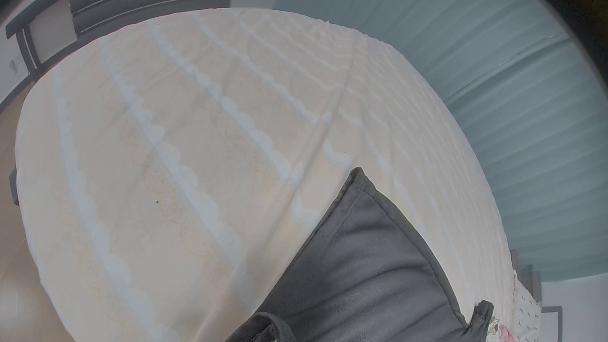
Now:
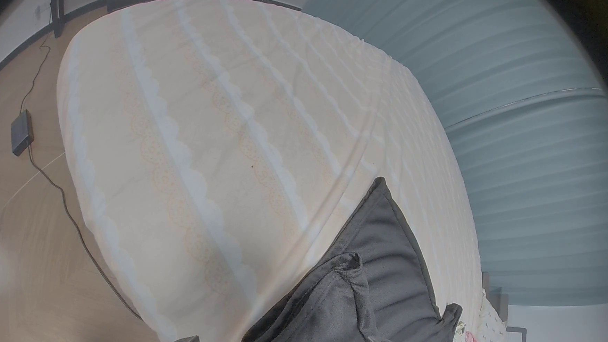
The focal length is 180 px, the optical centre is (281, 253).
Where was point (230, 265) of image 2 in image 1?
[145, 324]
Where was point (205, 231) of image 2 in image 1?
[114, 290]
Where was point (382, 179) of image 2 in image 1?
[359, 170]
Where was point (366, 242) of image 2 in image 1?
[344, 263]
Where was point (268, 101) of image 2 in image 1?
[185, 114]
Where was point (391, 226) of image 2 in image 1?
[383, 230]
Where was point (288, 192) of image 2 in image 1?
[208, 222]
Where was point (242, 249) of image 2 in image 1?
[154, 306]
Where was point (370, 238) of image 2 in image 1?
[348, 256]
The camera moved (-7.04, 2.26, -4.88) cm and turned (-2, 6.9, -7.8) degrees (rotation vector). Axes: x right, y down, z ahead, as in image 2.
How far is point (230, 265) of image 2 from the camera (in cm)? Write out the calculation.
Match in image 1: (145, 324)
Lens distortion: too large to triangulate
Depth ≈ 13.8 cm
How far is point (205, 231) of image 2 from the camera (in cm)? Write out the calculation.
Match in image 1: (114, 290)
Lens distortion: too large to triangulate
Depth ≈ 13.0 cm
